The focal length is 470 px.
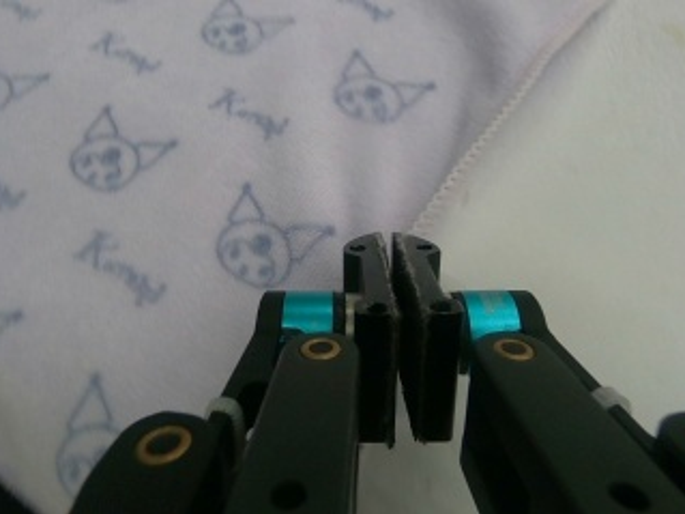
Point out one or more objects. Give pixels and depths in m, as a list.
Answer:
- cloth (153, 140): 0.141 m

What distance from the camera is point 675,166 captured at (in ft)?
0.43

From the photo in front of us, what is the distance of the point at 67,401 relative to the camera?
0.09 m

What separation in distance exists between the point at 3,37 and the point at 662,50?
8.91 inches

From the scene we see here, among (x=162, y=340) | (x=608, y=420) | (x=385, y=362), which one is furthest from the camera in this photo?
(x=162, y=340)

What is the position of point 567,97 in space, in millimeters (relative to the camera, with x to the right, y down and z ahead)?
(69, -49, 143)

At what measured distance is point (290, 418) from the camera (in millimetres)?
55

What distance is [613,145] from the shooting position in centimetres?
13.5

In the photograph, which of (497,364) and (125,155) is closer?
(497,364)

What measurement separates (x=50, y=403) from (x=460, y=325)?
3.25 inches

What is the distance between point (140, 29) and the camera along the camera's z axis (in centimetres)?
16.2

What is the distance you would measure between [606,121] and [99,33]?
17.2 cm

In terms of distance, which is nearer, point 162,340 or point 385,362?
point 385,362

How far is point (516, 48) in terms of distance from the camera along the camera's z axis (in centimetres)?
15.3

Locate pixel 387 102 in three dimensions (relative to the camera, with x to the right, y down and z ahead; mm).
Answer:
(14, -48, 144)

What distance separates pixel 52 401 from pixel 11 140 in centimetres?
8.5

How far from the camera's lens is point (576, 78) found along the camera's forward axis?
5.77 inches

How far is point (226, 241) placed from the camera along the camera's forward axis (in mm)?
110
